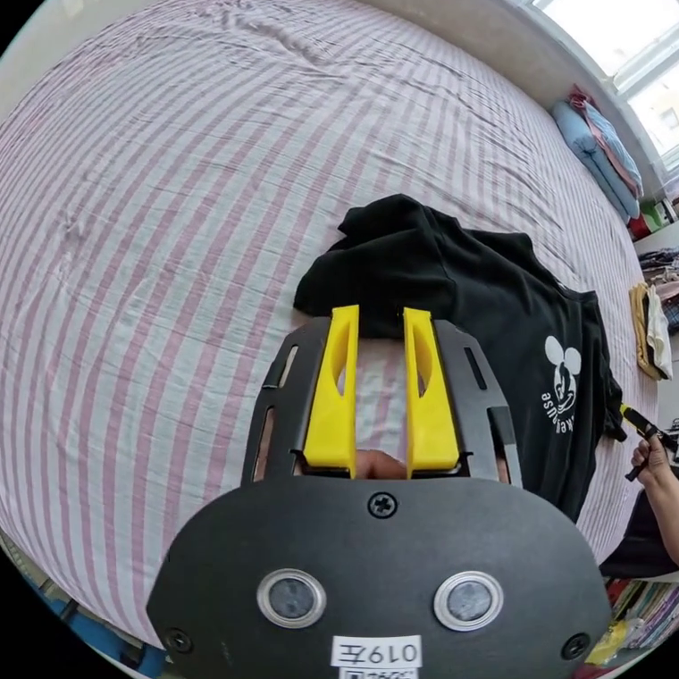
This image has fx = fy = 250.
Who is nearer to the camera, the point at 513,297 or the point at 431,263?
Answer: The point at 431,263
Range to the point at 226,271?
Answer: Approx. 258 mm
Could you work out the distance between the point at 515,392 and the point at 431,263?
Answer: Approx. 231 mm
